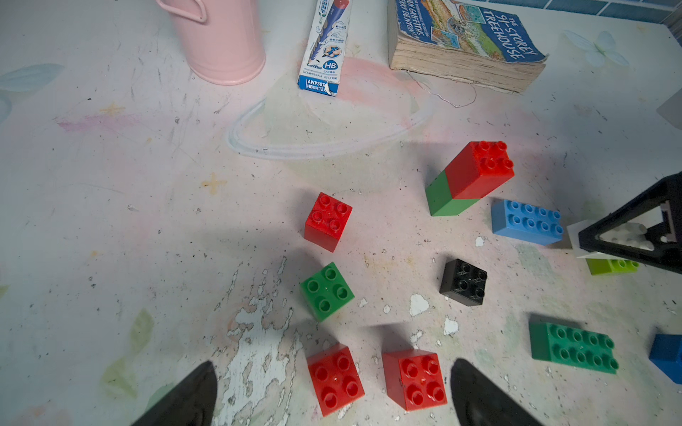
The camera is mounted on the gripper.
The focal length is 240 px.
need width of the small green brick seen at [328, 293]
1) 1.3in 2) 0.7in 3) 0.3in 4) 0.4in
1) 1.3in
Which is farther away in this picture, the red brick seen at [337, 385] or the book seen at [455, 40]?
1) the book 2) the red brick
1) the book
If you measured from the camera, would the pink cup or the small green brick seen at [328, 293] be closer?
1) the pink cup 2) the small green brick
2) the small green brick
